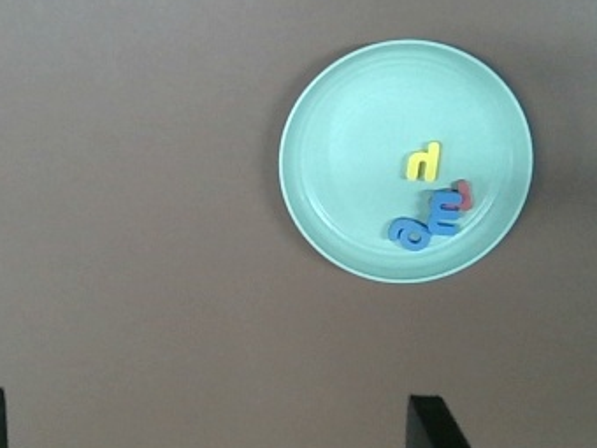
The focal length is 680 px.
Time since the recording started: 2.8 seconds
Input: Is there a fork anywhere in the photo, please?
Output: No, there isn't.
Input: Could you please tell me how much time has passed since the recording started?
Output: 2.8 seconds have passed since the recording started.
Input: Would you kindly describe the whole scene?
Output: A round, pale green plate sits on a plain brownish-grey surface, with a few small, colourful letter-shaped pieces on it in yellow, blue and red. Dark parts, probably the gripper's fingers, show at the bottom edge of the view.
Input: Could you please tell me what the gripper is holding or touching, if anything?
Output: The gripper doesn't appear to be holding or touching anything.
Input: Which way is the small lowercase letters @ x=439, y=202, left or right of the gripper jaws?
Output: Right.
